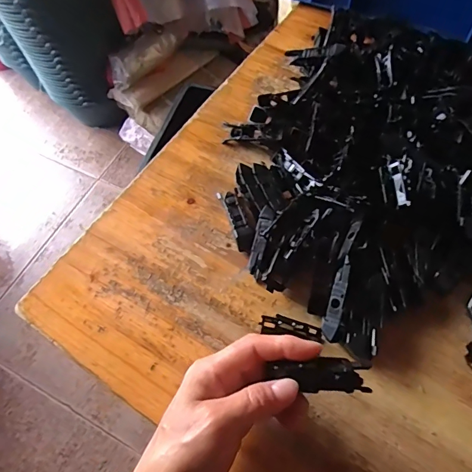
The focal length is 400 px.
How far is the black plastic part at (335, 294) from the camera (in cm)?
31.6
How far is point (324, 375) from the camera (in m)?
0.26
